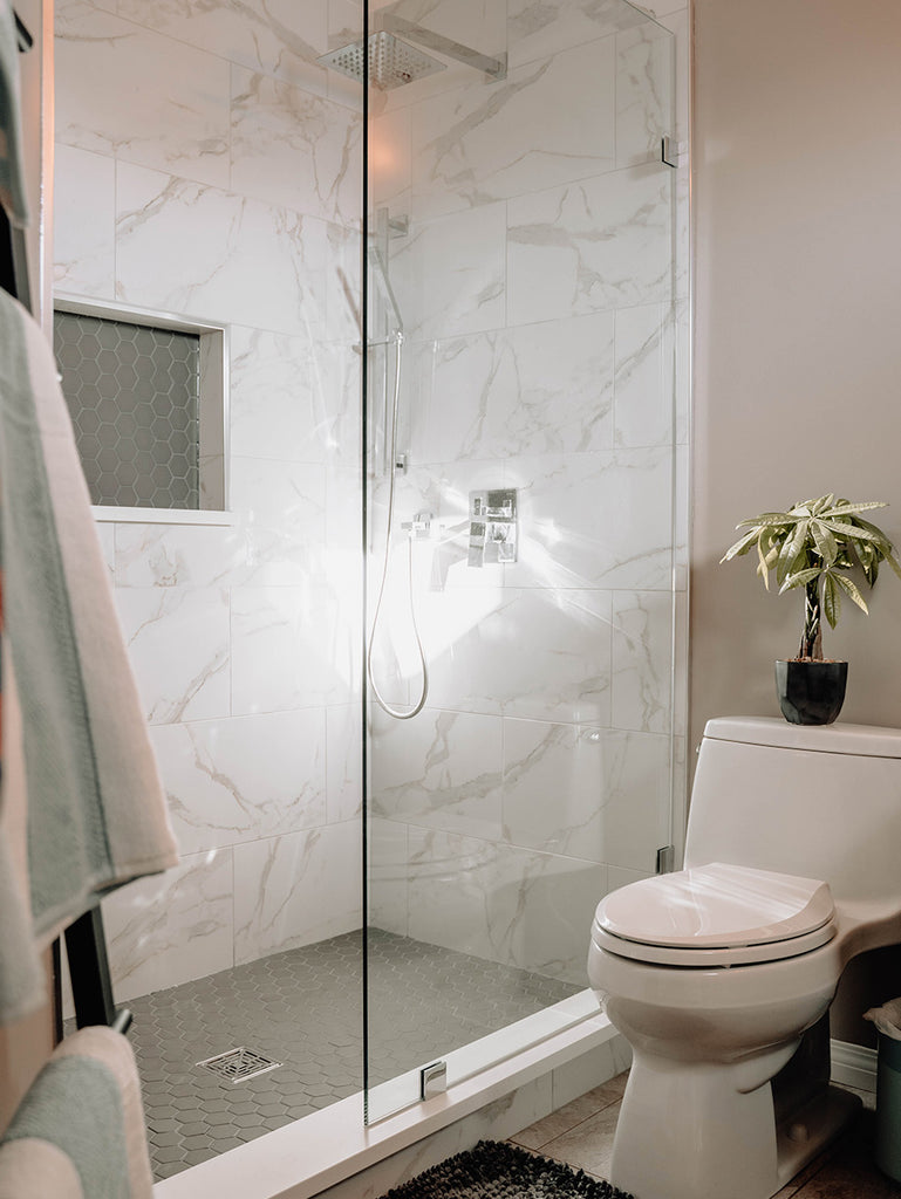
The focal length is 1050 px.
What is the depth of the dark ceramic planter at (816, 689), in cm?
215.4
